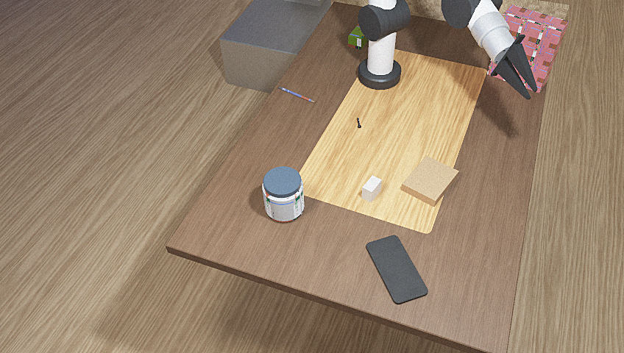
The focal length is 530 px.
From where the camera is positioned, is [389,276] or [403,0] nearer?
[389,276]

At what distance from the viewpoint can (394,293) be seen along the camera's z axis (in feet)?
3.451

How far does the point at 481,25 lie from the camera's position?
115.9 cm

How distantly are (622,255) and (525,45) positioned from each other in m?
0.933

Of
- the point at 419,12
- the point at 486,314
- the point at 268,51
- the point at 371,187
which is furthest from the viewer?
the point at 268,51

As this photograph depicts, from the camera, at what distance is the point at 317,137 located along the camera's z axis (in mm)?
1373

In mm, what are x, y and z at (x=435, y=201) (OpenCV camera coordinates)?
(276, 55, 1192)

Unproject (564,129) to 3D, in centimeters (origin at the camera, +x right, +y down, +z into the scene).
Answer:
(109.5, -20.2, 230.7)

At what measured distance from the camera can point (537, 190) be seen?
2.076 metres

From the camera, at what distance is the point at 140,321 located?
1738mm

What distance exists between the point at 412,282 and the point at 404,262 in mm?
47

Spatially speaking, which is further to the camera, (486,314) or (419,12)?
(419,12)

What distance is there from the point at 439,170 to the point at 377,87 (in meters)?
0.353

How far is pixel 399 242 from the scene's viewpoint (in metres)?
1.135

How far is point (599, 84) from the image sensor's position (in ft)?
8.243

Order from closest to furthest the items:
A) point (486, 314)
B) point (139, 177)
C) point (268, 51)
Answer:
point (486, 314), point (139, 177), point (268, 51)

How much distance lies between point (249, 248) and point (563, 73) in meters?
2.070

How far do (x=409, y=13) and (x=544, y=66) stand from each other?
39.0cm

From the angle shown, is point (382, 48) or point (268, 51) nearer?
point (382, 48)

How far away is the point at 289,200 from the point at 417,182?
12.18 inches

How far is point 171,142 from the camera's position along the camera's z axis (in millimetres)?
2313

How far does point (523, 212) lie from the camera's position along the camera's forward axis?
1.193 metres

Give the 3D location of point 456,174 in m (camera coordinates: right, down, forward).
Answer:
(0.338, -0.004, 1.245)
